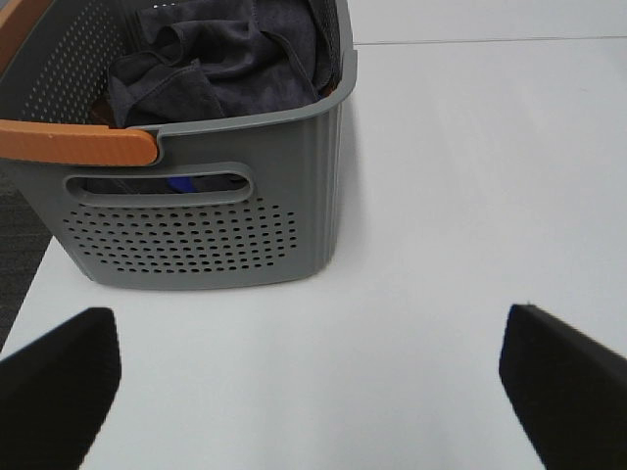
**Question:** Does steering the gripper right carry it away from the orange handle at pixel (x=79, y=146)? (Y/N)
**Answer:** Y

**Question:** Seen in this image, does the gripper lie right or left of the grey perforated basket at pixel (x=207, y=236)?
**Answer:** right

**Question:** The orange handle at pixel (x=79, y=146) won't move. To reach it, does the grey perforated basket at pixel (x=207, y=236) go up or down in the image?
**Answer:** up

